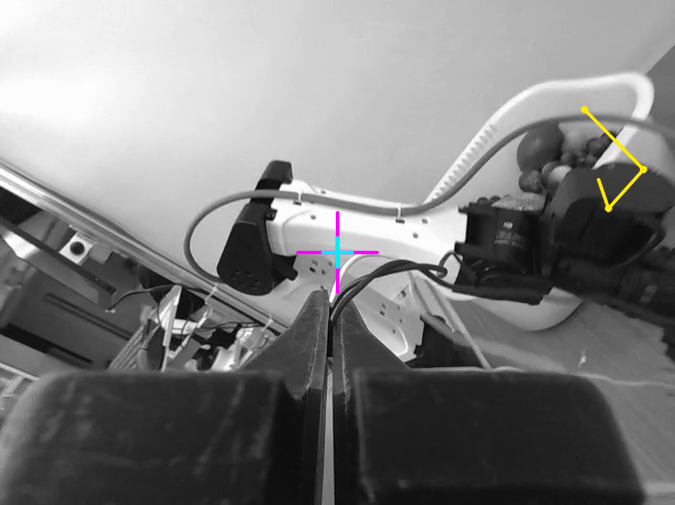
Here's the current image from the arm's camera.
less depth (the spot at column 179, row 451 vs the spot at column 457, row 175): The spot at column 179, row 451.
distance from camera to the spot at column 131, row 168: 27.5 inches.
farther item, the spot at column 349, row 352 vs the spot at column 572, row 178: The spot at column 572, row 178.
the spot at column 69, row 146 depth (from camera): 26.2 inches.
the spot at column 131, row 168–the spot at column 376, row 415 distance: 30.4 inches.
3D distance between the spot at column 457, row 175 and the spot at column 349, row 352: 25.8 inches.
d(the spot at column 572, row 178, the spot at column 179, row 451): 13.1 inches.
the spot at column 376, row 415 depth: 1.3 inches.
